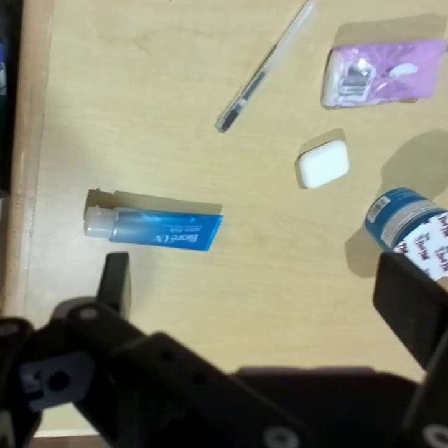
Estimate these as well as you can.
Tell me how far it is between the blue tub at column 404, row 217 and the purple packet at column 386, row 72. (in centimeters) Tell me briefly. That's roughly 15.9 cm.
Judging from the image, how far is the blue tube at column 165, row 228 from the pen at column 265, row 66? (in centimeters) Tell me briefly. Around 19.2 cm, point to point.
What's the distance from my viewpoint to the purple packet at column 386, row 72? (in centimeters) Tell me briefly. The camera is 44.0 cm from the purple packet at column 386, row 72.
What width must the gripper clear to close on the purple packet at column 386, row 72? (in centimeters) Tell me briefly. Maybe 5.8 cm.
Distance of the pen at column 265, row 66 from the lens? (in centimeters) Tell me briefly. About 44.0 cm.
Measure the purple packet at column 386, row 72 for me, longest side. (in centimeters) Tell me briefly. I'd guess 11.1 cm.
